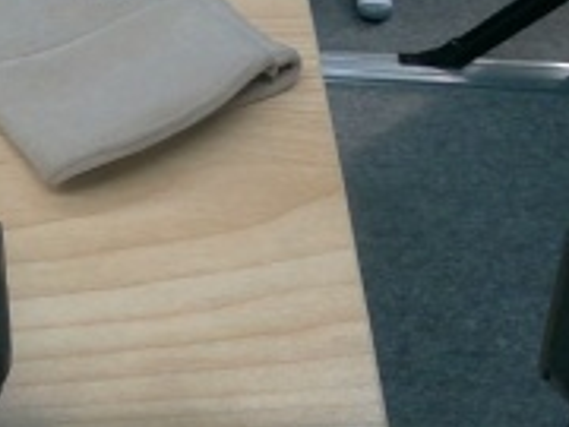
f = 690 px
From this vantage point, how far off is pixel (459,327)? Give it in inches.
About 37.8 in from the camera.
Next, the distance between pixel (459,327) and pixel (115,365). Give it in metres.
Roughly 0.877 m in a straight line.
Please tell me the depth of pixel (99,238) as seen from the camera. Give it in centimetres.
The camera is 15.9 cm from pixel (99,238).
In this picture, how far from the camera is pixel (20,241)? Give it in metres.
Depth: 0.156 m.
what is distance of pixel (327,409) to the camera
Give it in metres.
Depth: 0.135 m.
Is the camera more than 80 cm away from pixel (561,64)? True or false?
True
